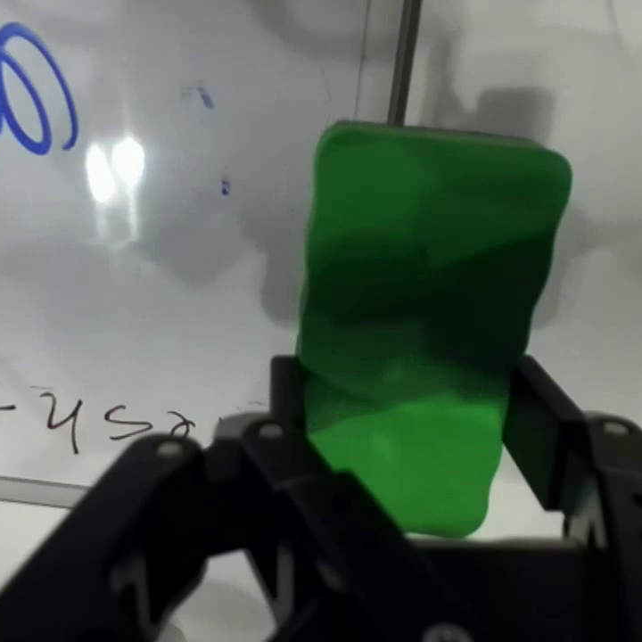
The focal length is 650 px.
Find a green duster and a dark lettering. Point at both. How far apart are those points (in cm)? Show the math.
Green duster: at (430, 224), depth ~ 14.3 cm
Dark lettering: at (7, 408), depth ~ 28.3 cm
Difference across the image ~ 16.2 cm
Depth difference = 28.3 - 14.3 = 14.0 cm
Total distance = sqrt(difference across the image**2 + depth difference**2) = sqrt(16.2**2 + 14.0**2) = 21.4 cm
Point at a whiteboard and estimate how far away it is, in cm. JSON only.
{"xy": [61, 293], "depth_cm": 25.9}
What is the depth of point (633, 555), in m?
0.084
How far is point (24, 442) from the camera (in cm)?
29.0
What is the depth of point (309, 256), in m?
0.148
